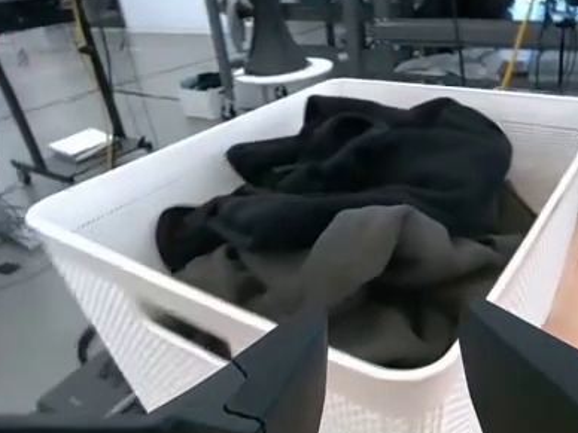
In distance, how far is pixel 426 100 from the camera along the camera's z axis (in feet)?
1.546

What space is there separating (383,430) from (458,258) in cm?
12.4

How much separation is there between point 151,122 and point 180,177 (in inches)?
126.42

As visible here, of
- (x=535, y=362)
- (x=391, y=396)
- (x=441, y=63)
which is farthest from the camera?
(x=441, y=63)

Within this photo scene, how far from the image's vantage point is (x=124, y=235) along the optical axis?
0.382 metres

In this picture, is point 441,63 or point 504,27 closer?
point 504,27

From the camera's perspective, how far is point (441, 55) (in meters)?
2.519

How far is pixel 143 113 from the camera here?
3675 mm

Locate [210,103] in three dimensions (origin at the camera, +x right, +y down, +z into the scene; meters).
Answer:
(-0.527, -0.782, 3.487)

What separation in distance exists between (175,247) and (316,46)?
3.018m

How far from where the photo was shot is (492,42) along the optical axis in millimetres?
2057

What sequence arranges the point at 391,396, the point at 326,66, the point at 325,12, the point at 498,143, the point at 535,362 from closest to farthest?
the point at 535,362
the point at 391,396
the point at 498,143
the point at 326,66
the point at 325,12

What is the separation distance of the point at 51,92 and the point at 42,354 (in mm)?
2694

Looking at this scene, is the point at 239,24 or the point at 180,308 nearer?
the point at 180,308

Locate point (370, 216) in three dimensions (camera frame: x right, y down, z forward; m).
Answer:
(0.045, 0.000, 0.260)

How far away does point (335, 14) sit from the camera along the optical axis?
3.091 metres

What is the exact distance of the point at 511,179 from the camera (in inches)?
17.93

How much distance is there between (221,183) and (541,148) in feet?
0.979

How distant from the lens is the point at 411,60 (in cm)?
264.6

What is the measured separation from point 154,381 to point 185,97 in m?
3.444

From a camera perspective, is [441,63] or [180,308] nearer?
[180,308]

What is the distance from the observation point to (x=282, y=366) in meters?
0.072

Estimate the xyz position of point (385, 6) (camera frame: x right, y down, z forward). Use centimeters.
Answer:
(49.0, -106.2, 244.0)
